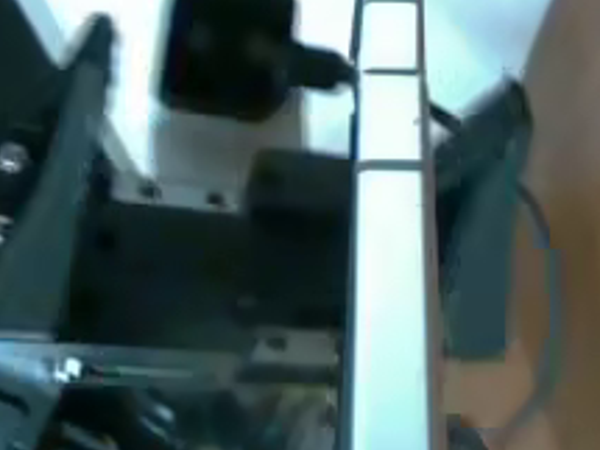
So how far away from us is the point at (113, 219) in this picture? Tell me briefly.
Around 268 millimeters.
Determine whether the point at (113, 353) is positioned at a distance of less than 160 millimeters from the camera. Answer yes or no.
No.
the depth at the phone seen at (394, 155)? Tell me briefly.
Maybe 97 millimeters.
